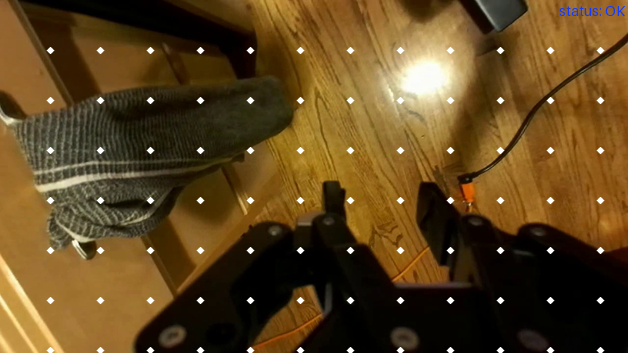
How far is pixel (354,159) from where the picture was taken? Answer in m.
1.039
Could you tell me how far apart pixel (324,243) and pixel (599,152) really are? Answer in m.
1.128
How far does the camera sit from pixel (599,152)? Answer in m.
0.953
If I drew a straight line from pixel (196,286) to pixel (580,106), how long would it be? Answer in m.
1.120
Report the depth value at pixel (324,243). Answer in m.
0.112
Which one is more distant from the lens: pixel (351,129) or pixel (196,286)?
pixel (351,129)
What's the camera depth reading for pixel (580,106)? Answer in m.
0.930
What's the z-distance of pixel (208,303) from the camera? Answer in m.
0.087
